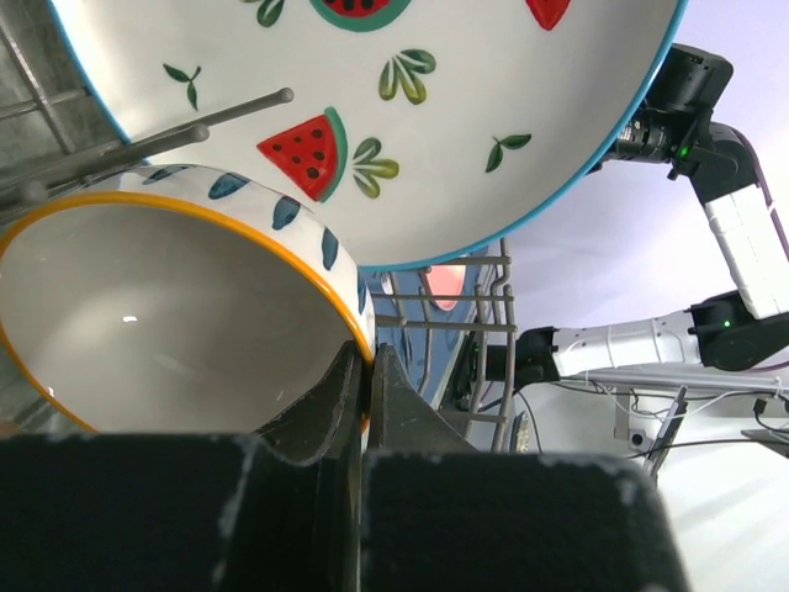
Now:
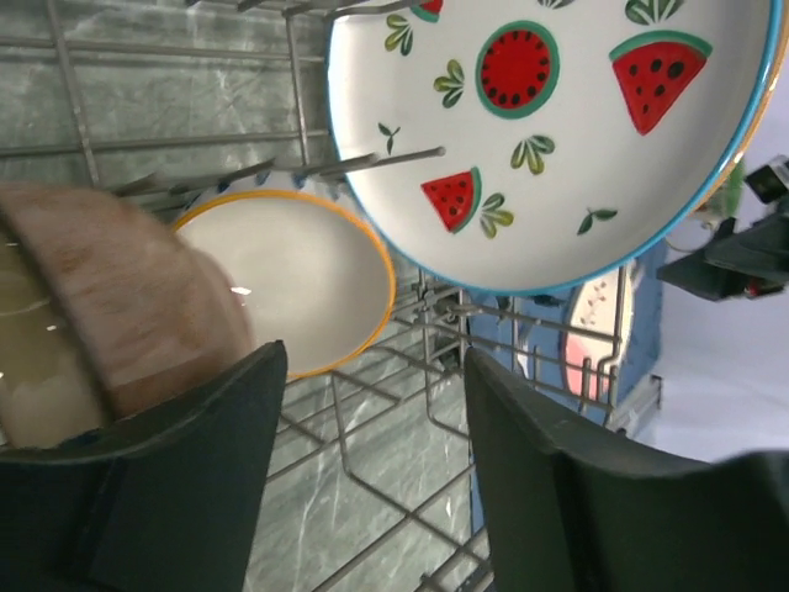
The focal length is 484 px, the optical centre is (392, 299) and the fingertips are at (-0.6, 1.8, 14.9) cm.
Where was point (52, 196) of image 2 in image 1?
out of view
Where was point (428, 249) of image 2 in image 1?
[293, 230]
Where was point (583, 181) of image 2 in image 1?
[482, 103]
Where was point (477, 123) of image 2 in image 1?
[318, 45]
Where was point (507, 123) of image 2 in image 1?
[362, 39]
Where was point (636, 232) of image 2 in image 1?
[562, 159]
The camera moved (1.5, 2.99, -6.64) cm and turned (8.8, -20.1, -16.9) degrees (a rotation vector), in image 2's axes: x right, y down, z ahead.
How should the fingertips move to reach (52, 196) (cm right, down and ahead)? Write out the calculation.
Same point in image 1: out of view, so can't triangulate
Depth by eye ≈ 13.5 cm
Right of the camera = (x − centre x) × depth ÷ focal length = (52 − 392) × 13.5 ÷ 484 = -9.5 cm
Down from the camera = (y − centre y) × depth ÷ focal length = (196 − 299) × 13.5 ÷ 484 = -2.9 cm
Offset = (right, down, depth) − fingertips = (-9.5, -2.9, 13.5) − (-0.6, 1.8, 14.9) = (-8.9, -4.7, -1.4) cm
Is that point where the fingertips would close? no
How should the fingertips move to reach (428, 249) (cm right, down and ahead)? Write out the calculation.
Same point in image 1: (293, 230)
Lens distortion: small
Without the rotation = (293, 230) rotated by (-8.8, 20.1, 16.9) degrees = (476, 304)
Parallax in y = 304 − 249 = 55 px
Pixels from centre = 304 − 299 = 5 px
Depth = (focal length × move down − pixels from centre × move ahead) ÷ parallax = (484 × 2.99 − 5 × (-6.64)) ÷ 55 = (1447.16 − (-33.2)) ÷ 55 = 1480.36 ÷ 55 = 26.9 cm
Right of the camera = (x − centre x) × depth ÷ focal length = (428 − 392) × 26.9 ÷ 484 = 2.0 cm
Down from the camera = (y − centre y) × depth ÷ focal length = (249 − 299) × 26.9 ÷ 484 = -2.8 cm
Offset = (right, down, depth) − fingertips = (2.0, -2.8, 26.9) − (-0.6, 1.8, 14.9) = (2.6, -4.6, 12.0) cm
Is that point where the fingertips would close? no
